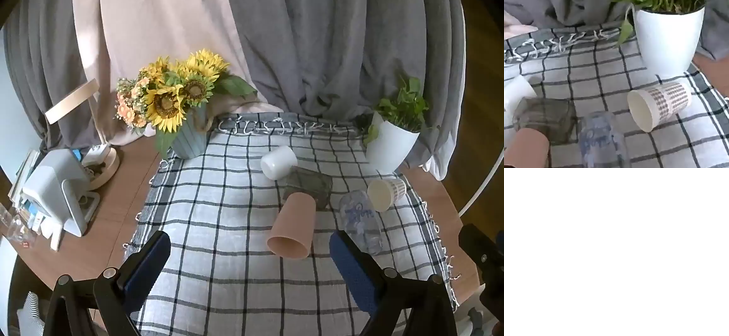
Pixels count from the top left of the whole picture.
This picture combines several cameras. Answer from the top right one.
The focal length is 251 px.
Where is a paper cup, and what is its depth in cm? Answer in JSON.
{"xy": [659, 104], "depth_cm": 39.1}
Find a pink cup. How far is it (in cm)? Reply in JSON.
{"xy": [527, 162], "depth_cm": 33.2}
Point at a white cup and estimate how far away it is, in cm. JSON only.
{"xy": [515, 93], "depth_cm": 43.6}
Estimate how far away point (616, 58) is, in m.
0.574
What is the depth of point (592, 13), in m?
0.565
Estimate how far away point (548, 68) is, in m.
0.569
